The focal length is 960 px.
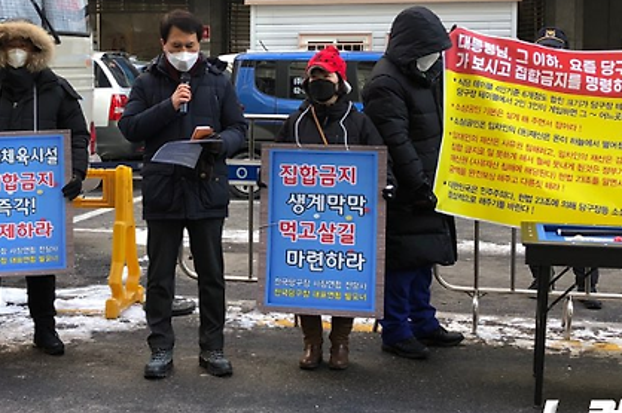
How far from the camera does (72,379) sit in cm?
546

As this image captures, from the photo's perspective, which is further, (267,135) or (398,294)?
(267,135)

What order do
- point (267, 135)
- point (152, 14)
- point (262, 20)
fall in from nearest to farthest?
point (267, 135), point (262, 20), point (152, 14)

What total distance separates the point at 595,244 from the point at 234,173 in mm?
2720

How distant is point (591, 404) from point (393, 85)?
2115 millimetres

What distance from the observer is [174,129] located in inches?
213

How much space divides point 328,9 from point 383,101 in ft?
39.0

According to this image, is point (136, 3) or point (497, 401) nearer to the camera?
point (497, 401)

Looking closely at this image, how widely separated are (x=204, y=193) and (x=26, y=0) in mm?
4861

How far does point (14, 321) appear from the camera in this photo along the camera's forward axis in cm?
669

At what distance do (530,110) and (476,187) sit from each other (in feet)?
1.84

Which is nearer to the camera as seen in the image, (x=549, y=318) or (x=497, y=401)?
(x=497, y=401)

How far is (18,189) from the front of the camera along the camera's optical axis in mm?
5767

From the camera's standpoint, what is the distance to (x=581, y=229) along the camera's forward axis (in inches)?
212

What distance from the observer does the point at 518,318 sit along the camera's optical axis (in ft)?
23.2

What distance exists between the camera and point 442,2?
17.1 metres

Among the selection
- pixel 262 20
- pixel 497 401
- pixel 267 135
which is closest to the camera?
pixel 497 401

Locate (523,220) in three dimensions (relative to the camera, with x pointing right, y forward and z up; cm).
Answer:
(127, 582, -8)

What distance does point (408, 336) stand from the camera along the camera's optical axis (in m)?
5.99

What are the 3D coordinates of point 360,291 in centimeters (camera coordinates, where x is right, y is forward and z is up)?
(28, 553, -49)

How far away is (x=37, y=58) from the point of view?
18.5ft

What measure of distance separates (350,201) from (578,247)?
4.48ft

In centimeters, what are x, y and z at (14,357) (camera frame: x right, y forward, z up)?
(-183, 585, -93)
